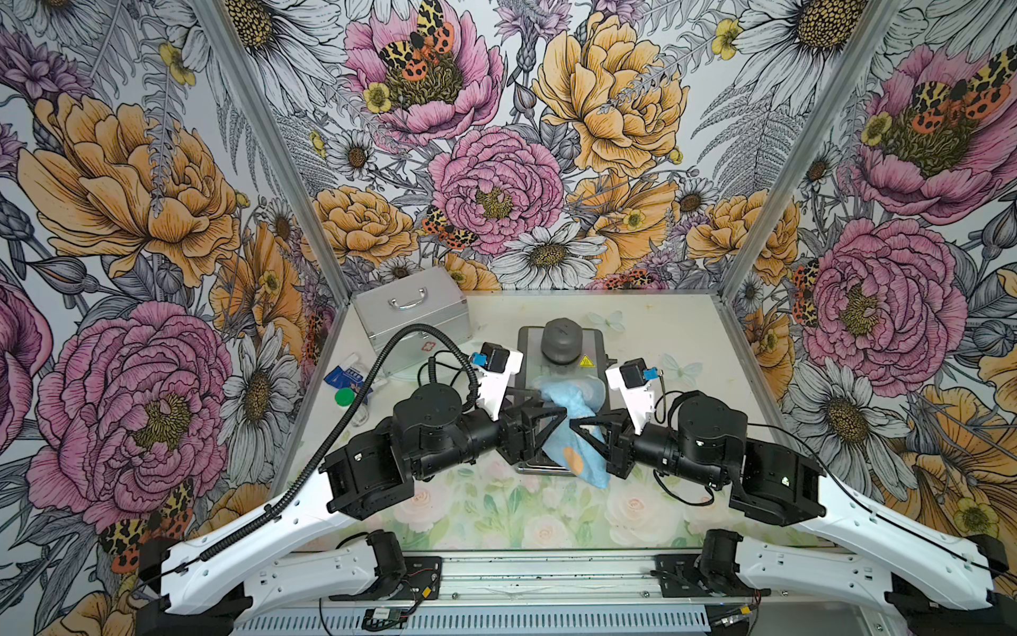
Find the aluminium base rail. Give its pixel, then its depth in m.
(518, 578), 0.769 m
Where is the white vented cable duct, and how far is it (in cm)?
(343, 621), 71.4 cm
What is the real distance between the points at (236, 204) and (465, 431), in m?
0.697
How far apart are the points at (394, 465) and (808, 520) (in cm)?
46.1
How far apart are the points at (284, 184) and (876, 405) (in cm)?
133.7
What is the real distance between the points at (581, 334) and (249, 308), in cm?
69.1
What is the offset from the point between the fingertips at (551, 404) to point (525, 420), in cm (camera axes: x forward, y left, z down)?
-8.3, 3.9, 0.4
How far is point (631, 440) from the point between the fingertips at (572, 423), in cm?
10.9
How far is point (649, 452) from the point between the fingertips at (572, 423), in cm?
12.3
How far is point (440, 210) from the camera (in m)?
1.058
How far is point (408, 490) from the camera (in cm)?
45.1
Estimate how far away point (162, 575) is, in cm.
40.4
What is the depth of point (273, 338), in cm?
92.8
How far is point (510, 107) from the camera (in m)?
0.867
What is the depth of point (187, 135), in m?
0.685
